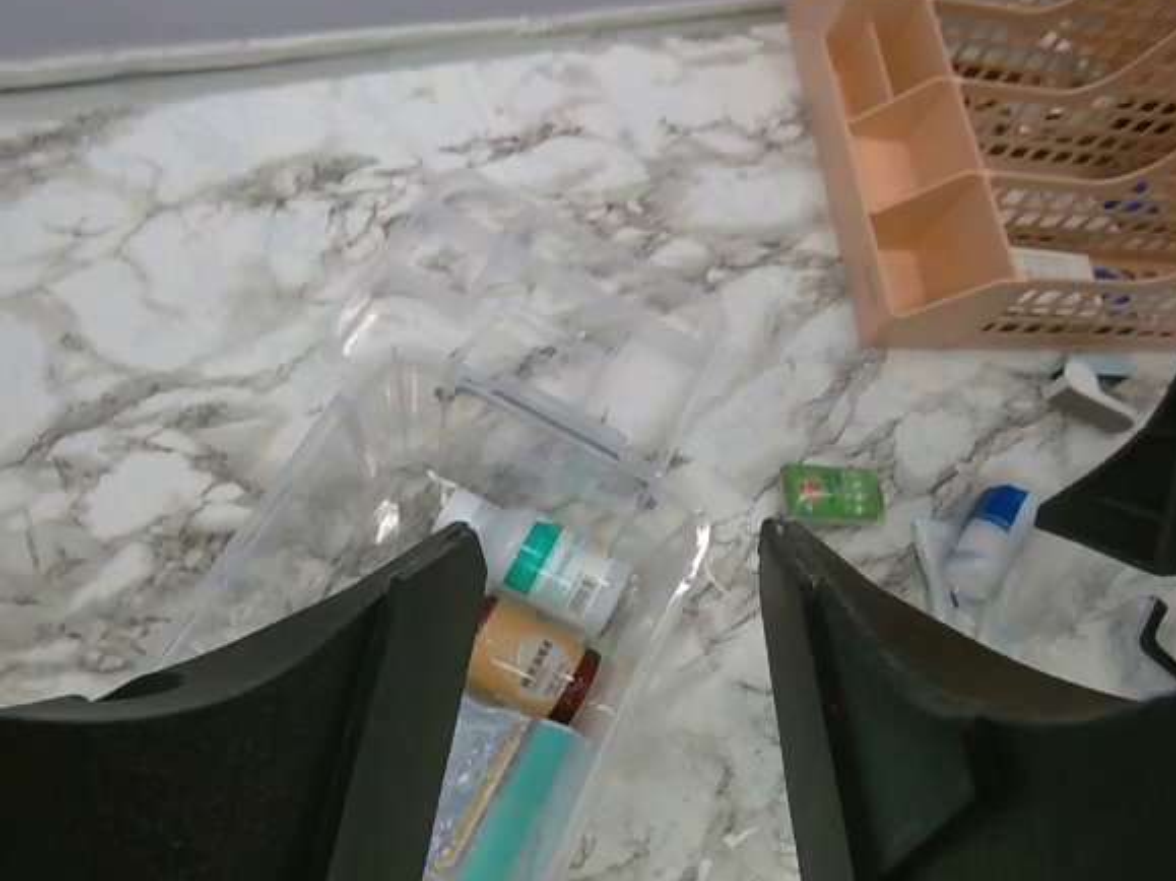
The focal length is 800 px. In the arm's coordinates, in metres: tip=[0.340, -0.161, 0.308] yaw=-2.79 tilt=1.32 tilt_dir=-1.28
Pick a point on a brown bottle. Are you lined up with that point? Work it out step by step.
Brown bottle: at (525, 662)
Where the gripper would land if lowered vertically: (512, 700)
Offset right in the image ~ 0.005 m
Offset up in the image ~ 0.016 m
Image right, in the arm's axes = (cos(yaw), sin(yaw)) = (cos(-2.79), sin(-2.79)) = (-0.939, -0.344)
Image up, in the arm's axes = (-sin(yaw), cos(yaw)) = (0.344, -0.939)
Move = offset right * image right + offset up * image up = 0.005 * (-0.939, -0.344) + 0.016 * (0.344, -0.939) = (0.001, -0.017) m
Target = tip + move = (0.340, -0.161) + (0.001, -0.017) = (0.341, -0.178) m
Distance to move = sqrt(0.001**2 + (-0.017)**2) = 0.017 m
Lined up (within 0.02 m)? 0.017 < 0.02, so yes
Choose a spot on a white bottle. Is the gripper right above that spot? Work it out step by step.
White bottle: at (565, 575)
Where the gripper would land if lowered vertically: (512, 700)
Offset right in the image ~ 0.022 m
Offset up in the image ~ 0.059 m
Image right, in the arm's axes = (cos(yaw), sin(yaw)) = (cos(-2.79), sin(-2.79)) = (-0.939, -0.344)
Image up, in the arm's axes = (-sin(yaw), cos(yaw)) = (0.344, -0.939)
Move = offset right * image right + offset up * image up = 0.022 * (-0.939, -0.344) + 0.059 * (0.344, -0.939) = (0.000, -0.063) m
Target = tip + move = (0.340, -0.161) + (0.000, -0.063) = (0.340, -0.224) m
Distance to move = sqrt(0.000**2 + (-0.063)**2) = 0.063 m
Lined up (within 0.02 m)? 0.063 >= 0.02, so no
